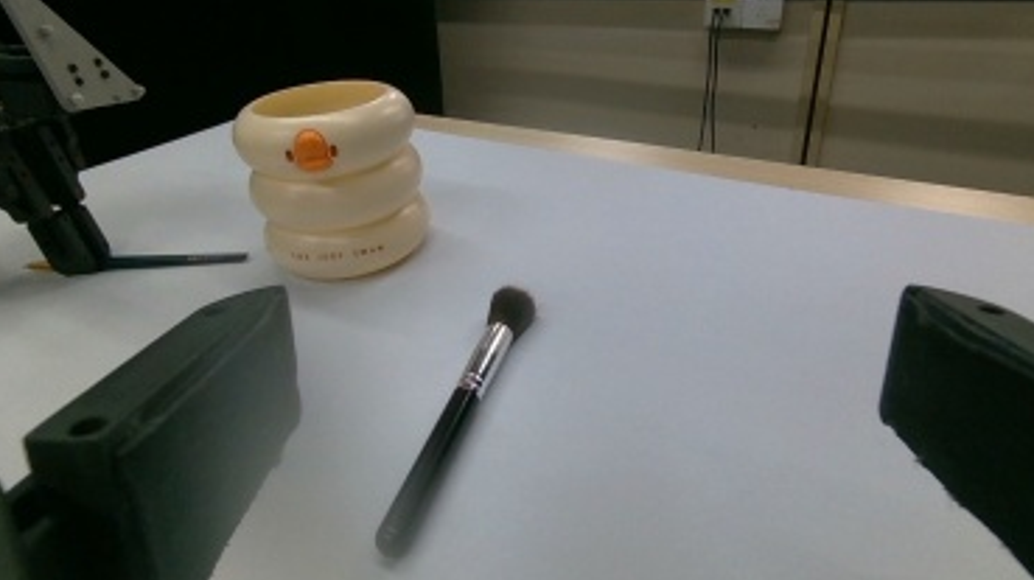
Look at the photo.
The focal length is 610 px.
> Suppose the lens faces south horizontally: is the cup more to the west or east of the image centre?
east
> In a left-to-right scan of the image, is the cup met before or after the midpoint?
before
